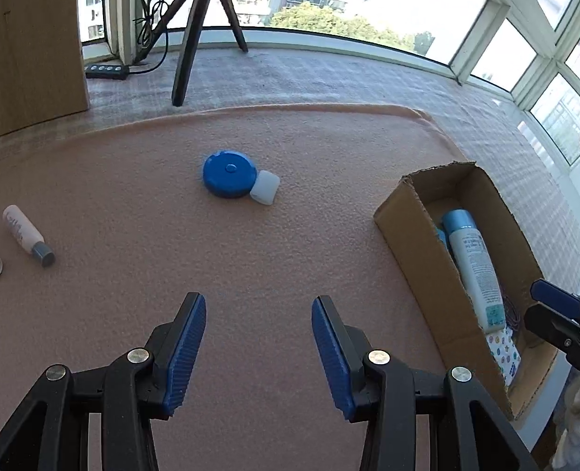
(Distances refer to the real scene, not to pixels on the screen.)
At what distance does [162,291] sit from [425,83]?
2.327 ft

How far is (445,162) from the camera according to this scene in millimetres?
405

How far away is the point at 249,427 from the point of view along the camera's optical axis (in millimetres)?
170

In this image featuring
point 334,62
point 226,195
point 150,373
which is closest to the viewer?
point 150,373

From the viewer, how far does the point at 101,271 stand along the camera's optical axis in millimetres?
189

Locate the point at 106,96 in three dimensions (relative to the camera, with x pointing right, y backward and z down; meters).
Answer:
(-0.227, -0.280, -0.175)

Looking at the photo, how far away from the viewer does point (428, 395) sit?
0.07 m

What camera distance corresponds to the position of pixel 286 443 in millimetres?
170

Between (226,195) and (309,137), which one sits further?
(309,137)

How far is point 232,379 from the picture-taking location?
7.25 inches

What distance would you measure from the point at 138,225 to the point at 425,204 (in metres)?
0.31

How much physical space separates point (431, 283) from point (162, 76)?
0.41 meters

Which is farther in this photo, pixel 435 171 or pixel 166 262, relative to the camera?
pixel 435 171

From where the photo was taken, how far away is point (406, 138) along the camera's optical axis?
398 millimetres

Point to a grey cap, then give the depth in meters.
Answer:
(44, 254), 0.164 meters

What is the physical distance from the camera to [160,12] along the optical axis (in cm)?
27.0

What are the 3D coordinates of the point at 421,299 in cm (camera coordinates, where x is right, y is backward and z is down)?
(12.6, -25.3, 6.1)

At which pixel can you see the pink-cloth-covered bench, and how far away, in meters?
(210, 261), 0.223 meters

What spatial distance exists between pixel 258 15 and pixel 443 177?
0.41 metres
